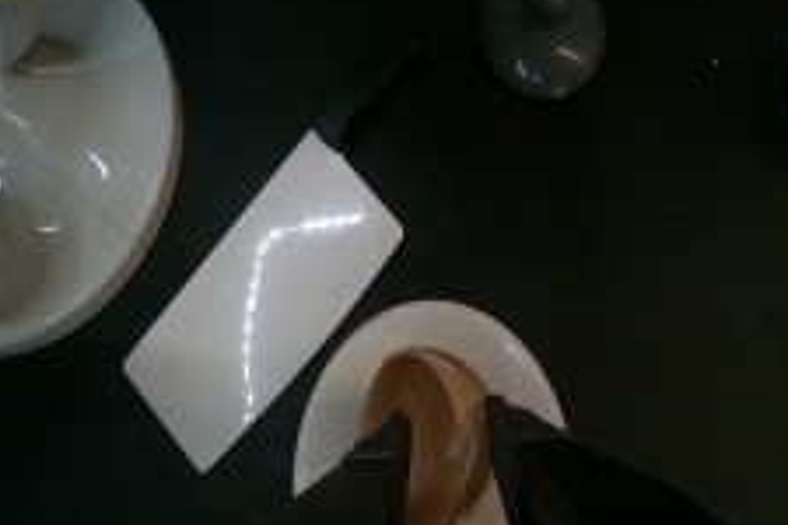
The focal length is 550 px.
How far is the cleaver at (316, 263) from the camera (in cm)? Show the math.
Actual span ≈ 5.7 cm
Opposite edges: (249, 210), (355, 295)
Span in the image = sqrt((355 - 249)^2 + (295 - 210)^2) = 136 px
Depth = focal length * actual span / span in the image = 550 * 5.7 / 136 = 23.1 cm
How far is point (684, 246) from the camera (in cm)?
25.5
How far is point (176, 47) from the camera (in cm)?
26.0
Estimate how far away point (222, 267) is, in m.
0.24
